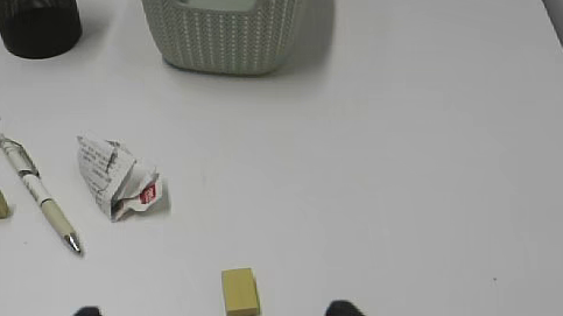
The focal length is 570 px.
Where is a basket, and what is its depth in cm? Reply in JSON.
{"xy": [219, 18], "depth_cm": 47.5}
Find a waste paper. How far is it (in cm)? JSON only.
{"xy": [119, 177], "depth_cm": 42.0}
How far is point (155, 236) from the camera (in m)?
0.419
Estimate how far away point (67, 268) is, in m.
0.403
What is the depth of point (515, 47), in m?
0.545
